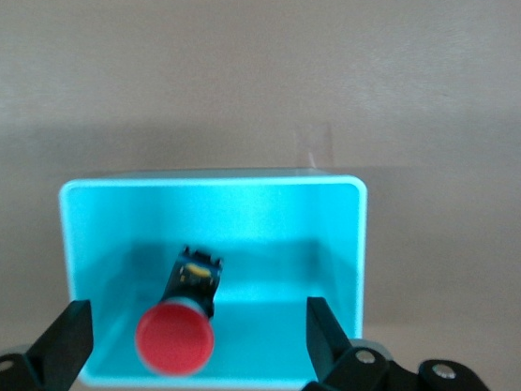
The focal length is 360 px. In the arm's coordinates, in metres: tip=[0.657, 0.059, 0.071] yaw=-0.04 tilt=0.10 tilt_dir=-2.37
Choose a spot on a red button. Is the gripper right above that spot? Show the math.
Red button: at (177, 331)
Going straight down, the gripper lands at: (217, 239)
Gap right in the image ~ -0.014 m
Gap up in the image ~ -0.022 m
Image right, in the arm's axes = (cos(yaw), sin(yaw)) = (cos(-0.04), sin(-0.04)) = (0.999, -0.040)
Image up, in the arm's axes = (-sin(yaw), cos(yaw)) = (0.040, 0.999)
Move = gap right * image right + gap up * image up = -0.014 * (0.999, -0.040) + (-0.022) * (0.040, 0.999) = (-0.015, -0.021) m
New position = tip + move = (0.657, 0.059) + (-0.015, -0.021) = (0.642, 0.038) m
Length of the move = sqrt((-0.015)**2 + (-0.021)**2) = 0.026 m
Lined up (within 0.02 m)? 0.026 >= 0.02, so no
